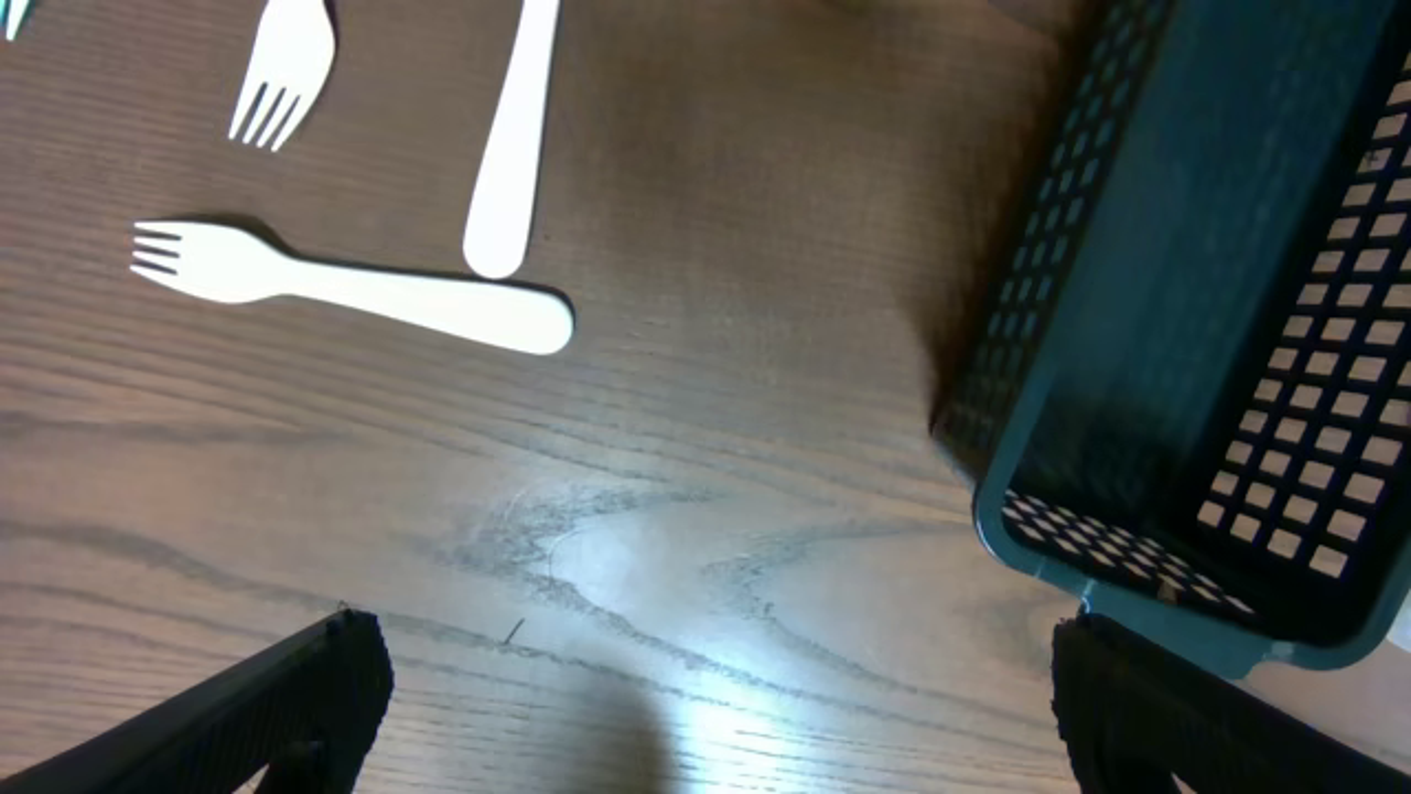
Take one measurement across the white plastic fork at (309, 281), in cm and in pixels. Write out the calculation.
Physical span ≈ 16.0 cm
Edge pixels: (135, 247), (572, 334)
Span in pixels = √((572 - 135)² + (334 - 247)²) = 446 px
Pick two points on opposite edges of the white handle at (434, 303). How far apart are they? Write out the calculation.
Physical span ≈ 10.8 cm
Edge pixels: (278, 274), (571, 329)
Span in pixels = √((571 - 278)² + (329 - 274)²) = 298 px
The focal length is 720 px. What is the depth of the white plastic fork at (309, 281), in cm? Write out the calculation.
Depth = focal length · physical span / span in pixels = 720 · 16.0 / 446 = 25.8 cm
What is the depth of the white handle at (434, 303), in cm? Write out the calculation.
Depth = focal length · physical span / span in pixels = 720 · 10.8 / 298 = 26.1 cm
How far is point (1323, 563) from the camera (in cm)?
23.4
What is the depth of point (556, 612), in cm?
28.3
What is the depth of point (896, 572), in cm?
28.7
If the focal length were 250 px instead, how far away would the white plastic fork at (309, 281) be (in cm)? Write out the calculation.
Depth = focal length · physical span / span in pixels = 250 · 16.0 / 446 = 9.0 cm
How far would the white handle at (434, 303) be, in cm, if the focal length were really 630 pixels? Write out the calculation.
Depth = focal length · physical span / span in pixels = 630 · 10.8 / 298 = 22.8 cm
